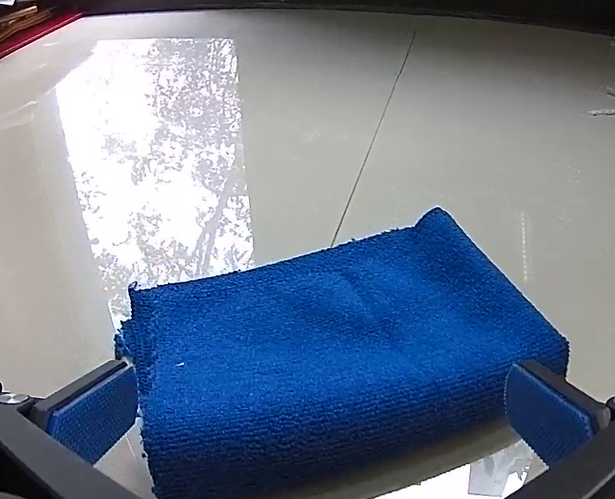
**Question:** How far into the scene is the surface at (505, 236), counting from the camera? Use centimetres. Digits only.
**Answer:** 32.7

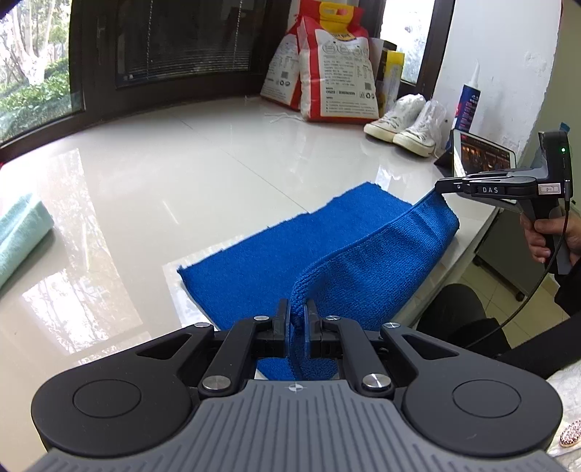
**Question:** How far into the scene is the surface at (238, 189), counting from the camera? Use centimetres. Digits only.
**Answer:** 38.3

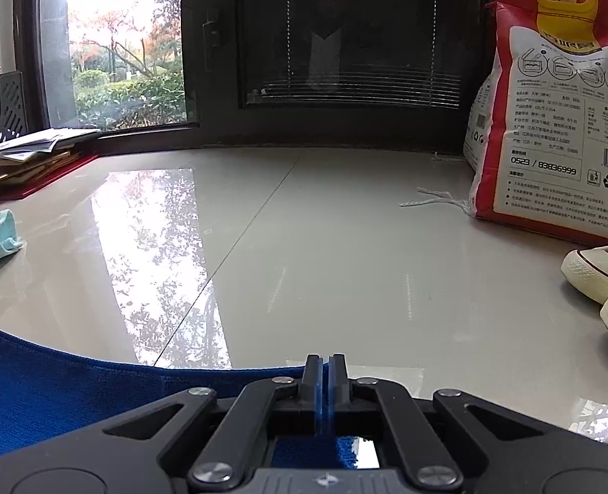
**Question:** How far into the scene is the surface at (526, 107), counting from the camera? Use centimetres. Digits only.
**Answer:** 38.0

